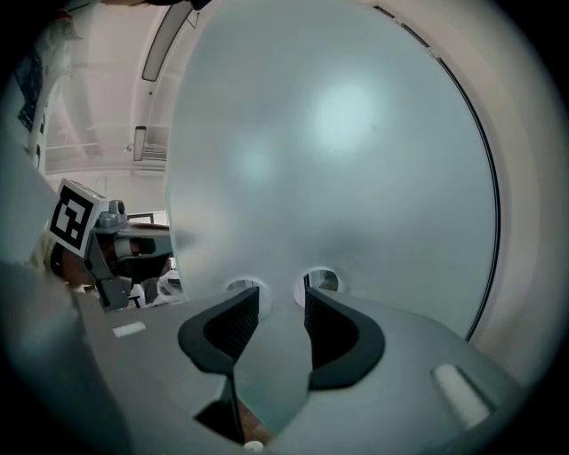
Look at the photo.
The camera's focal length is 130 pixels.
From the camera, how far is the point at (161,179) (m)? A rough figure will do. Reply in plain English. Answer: The point at (161,179) sits 2.8 m from the camera.
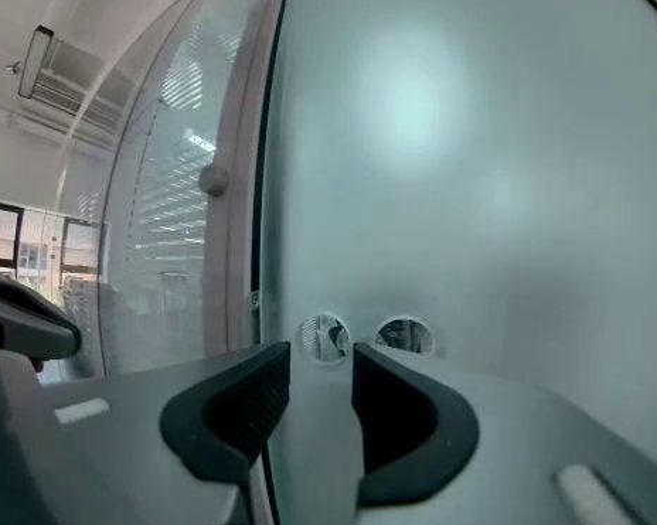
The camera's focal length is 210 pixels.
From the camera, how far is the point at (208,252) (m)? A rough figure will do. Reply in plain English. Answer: The point at (208,252) sits 0.2 m from the camera.
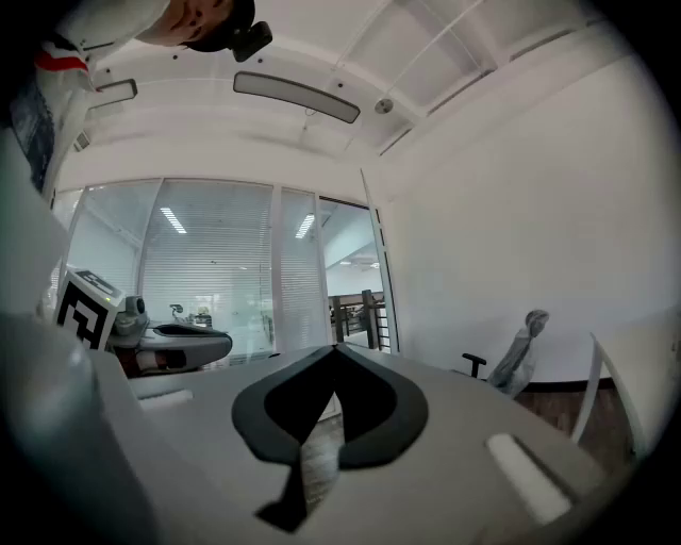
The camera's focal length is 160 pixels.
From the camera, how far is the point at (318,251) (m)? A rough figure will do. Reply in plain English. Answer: The point at (318,251) sits 1.5 m from the camera.
